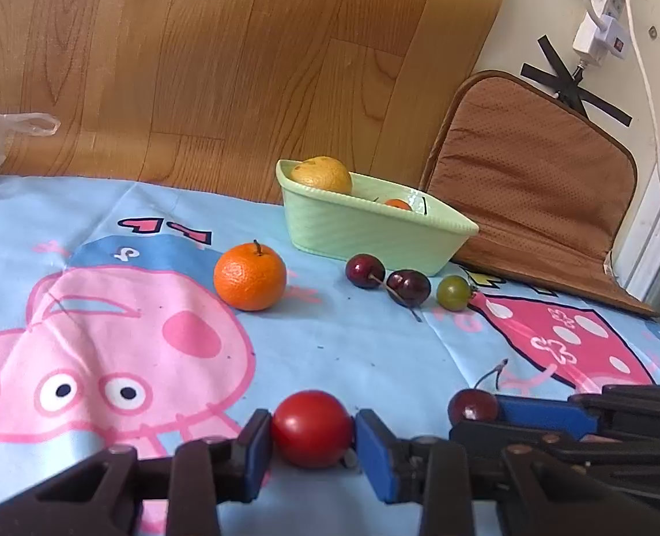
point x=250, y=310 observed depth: 23.8 cm.
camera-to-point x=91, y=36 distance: 38.1 cm.
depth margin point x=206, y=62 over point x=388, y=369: 20.1 cm.
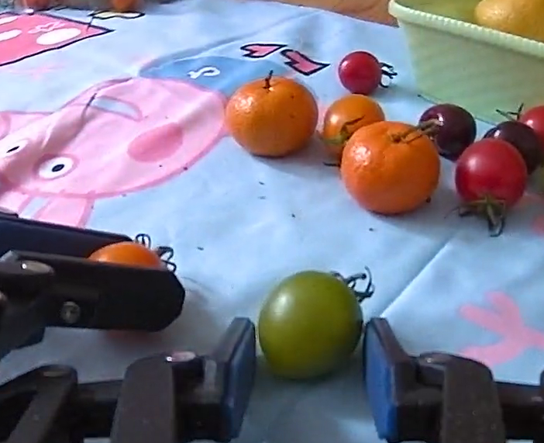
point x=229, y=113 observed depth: 26.9 cm.
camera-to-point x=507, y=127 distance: 23.8 cm.
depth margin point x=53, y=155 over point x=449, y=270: 8.6 cm.
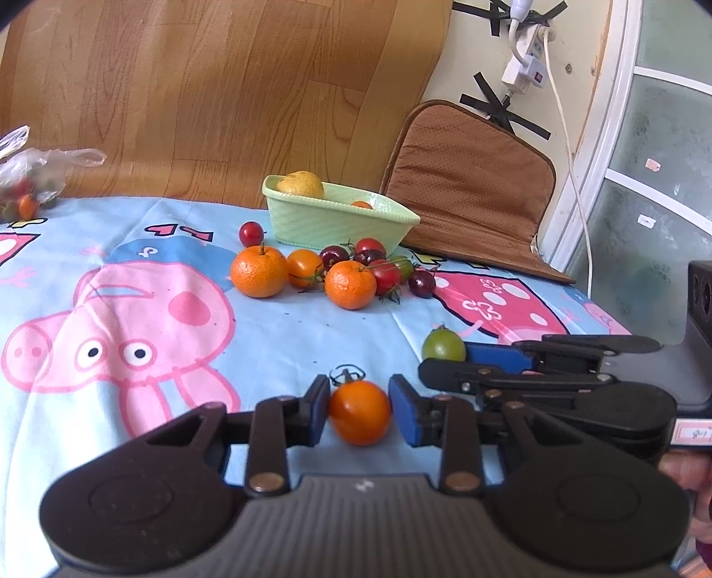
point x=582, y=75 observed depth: 47.4 cm.
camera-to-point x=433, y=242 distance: 45.1 cm.
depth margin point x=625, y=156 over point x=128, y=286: 28.9 cm.
